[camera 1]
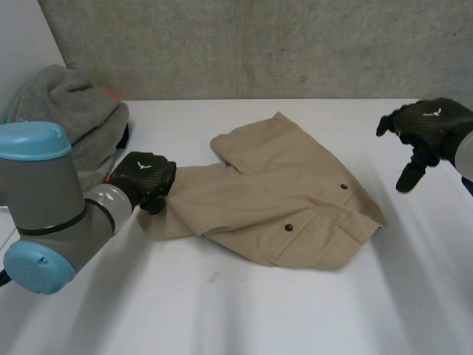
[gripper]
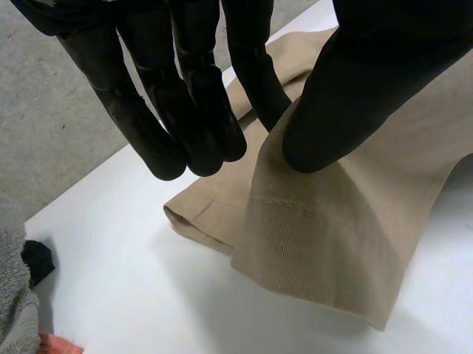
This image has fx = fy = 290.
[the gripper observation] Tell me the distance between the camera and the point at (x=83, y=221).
Depth: 41.0 cm.
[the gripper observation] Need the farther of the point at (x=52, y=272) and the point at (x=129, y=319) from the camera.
The point at (x=52, y=272) is further.
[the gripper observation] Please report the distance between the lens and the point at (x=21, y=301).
Looks like 25.0 cm.
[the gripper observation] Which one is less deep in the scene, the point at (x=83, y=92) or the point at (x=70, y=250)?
The point at (x=70, y=250) is closest.
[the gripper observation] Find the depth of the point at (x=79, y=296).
28.2 cm from the camera.
